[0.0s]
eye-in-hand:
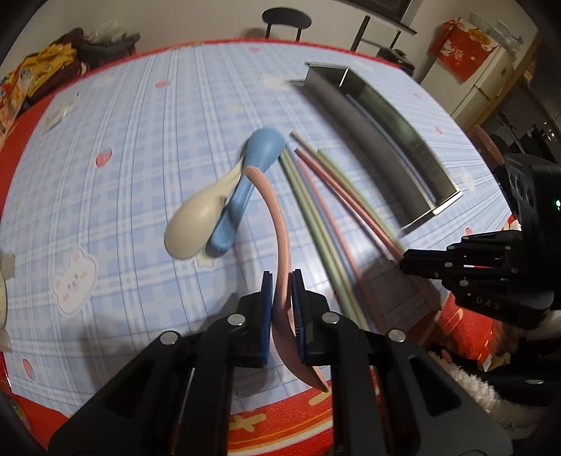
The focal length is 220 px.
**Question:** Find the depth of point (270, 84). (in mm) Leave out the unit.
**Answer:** 285

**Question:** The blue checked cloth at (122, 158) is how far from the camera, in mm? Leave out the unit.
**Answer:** 182

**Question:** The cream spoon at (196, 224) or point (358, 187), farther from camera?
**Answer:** point (358, 187)

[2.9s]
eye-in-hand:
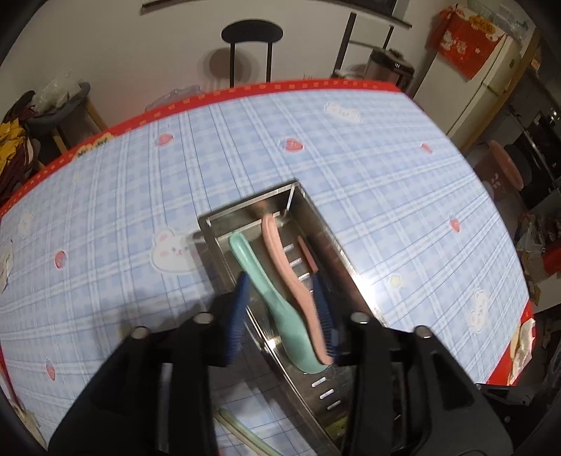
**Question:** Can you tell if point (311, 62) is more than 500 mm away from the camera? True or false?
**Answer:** true

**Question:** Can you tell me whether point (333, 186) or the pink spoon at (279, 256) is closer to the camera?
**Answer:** pink spoon at (279, 256)

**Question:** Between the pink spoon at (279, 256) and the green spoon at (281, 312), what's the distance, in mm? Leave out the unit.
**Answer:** 51

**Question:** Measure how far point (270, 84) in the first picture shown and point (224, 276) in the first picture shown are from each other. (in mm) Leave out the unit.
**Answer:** 289

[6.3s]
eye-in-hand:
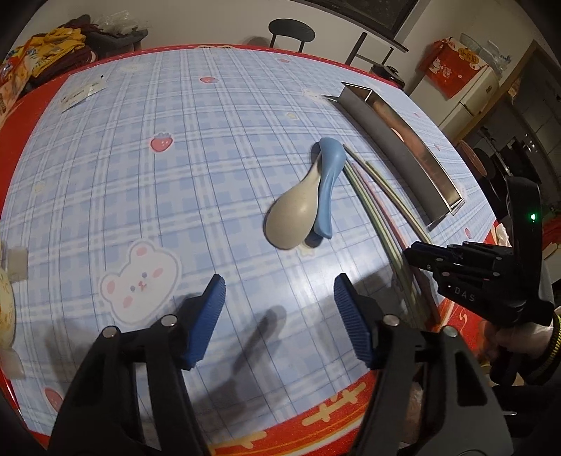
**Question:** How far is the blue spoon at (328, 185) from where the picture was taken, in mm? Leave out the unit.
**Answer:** 212

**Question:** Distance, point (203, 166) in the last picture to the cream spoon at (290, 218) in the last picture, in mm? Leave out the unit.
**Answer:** 96

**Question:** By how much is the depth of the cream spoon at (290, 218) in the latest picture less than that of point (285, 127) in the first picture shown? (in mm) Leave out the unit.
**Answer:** 68

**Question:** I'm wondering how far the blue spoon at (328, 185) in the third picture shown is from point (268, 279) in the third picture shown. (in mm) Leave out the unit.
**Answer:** 112

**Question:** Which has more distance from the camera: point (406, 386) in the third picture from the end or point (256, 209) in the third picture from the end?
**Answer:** point (256, 209) in the third picture from the end

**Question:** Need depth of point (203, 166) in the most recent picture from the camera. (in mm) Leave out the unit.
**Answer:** 189

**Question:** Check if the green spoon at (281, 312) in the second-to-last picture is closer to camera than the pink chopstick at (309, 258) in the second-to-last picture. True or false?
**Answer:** true

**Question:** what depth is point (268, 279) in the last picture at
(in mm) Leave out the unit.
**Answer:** 160

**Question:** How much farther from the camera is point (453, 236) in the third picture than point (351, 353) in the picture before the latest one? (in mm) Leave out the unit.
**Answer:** 217

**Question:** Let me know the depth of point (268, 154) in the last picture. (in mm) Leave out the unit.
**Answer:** 221

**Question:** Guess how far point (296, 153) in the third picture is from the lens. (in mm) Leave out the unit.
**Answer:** 236

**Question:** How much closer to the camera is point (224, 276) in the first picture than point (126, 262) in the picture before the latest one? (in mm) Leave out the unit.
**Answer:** 25

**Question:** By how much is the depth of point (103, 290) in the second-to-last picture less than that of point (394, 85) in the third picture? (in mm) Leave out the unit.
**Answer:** 478

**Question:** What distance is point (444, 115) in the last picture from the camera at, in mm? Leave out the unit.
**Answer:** 1290

